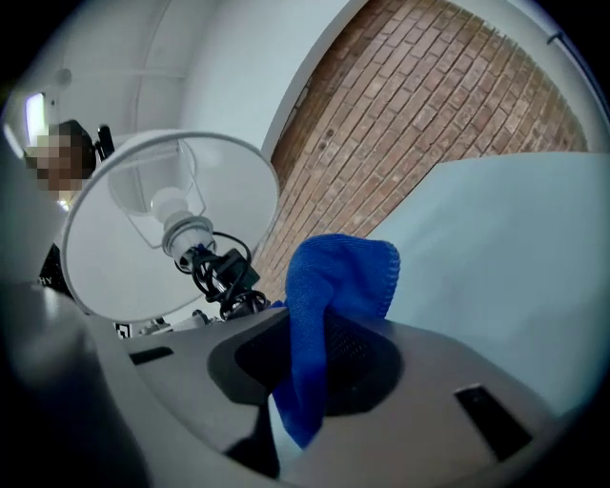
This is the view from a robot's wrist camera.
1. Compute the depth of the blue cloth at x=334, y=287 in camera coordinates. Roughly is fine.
0.10 m
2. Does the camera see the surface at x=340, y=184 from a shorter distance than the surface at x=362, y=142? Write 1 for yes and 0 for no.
0
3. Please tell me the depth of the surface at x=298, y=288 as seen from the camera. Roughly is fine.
0.10 m
